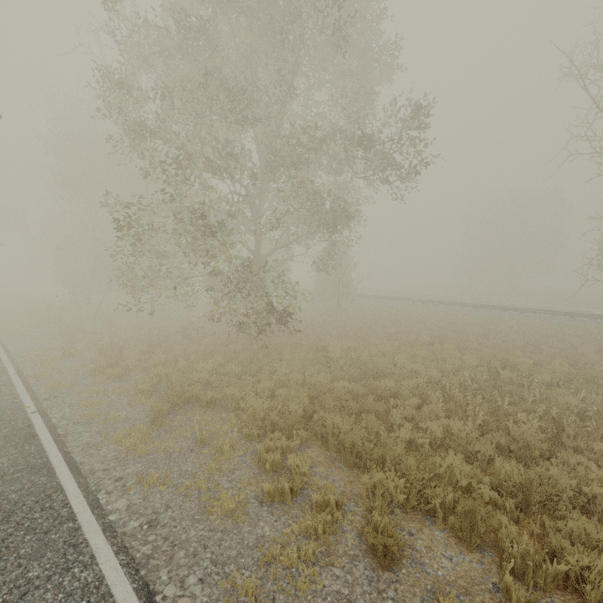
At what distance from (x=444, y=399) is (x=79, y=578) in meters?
8.16

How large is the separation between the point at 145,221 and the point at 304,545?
19295 millimetres

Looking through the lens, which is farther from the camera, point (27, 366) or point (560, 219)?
point (560, 219)

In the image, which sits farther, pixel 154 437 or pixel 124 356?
pixel 124 356

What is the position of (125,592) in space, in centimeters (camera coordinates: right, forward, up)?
(-191, 327, -315)

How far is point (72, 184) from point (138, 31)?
13831mm

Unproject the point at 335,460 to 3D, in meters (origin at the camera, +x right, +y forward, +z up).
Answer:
(0.68, 5.96, -3.14)

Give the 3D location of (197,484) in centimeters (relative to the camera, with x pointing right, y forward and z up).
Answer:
(-172, 497, -302)

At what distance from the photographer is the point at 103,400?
7965mm

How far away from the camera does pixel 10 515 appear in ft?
13.6

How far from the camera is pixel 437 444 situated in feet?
21.8

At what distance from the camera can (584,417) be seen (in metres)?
7.45

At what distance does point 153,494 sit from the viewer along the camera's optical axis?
4859 mm

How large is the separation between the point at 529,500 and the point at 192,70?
14.4 meters

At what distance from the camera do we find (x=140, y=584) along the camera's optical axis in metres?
3.41

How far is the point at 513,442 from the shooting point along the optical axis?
20.5 ft

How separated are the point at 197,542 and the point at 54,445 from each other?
3849mm

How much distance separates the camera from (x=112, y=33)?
32.5 feet

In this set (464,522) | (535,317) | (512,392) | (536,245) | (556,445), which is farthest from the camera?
(536,245)

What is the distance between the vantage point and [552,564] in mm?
3957

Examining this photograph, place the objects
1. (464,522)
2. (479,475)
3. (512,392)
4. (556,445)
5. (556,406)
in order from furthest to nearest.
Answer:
(512,392) → (556,406) → (556,445) → (479,475) → (464,522)

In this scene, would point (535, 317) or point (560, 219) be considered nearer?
point (535, 317)
